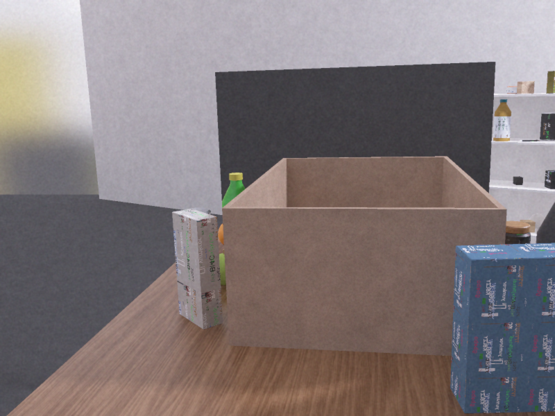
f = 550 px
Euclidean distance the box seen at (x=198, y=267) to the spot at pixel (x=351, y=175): 0.587 m.
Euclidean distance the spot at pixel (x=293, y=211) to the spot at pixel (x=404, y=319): 0.228 m.
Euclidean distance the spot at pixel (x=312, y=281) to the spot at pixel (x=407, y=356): 0.177 m.
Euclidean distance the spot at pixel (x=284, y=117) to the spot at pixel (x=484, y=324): 1.128 m.
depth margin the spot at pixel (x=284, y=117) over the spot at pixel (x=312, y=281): 0.851 m.
